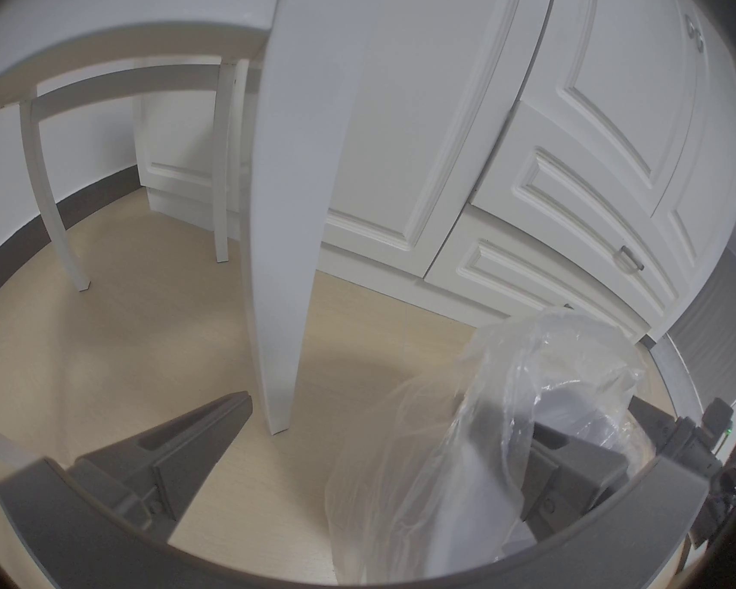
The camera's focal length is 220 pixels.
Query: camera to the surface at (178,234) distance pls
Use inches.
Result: 17 in
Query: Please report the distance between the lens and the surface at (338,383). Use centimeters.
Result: 34 cm
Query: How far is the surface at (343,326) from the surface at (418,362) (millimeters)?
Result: 159 mm
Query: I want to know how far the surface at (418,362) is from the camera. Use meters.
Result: 0.41 m
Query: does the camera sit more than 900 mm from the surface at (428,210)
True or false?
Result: false
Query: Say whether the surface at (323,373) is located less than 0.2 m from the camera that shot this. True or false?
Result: false
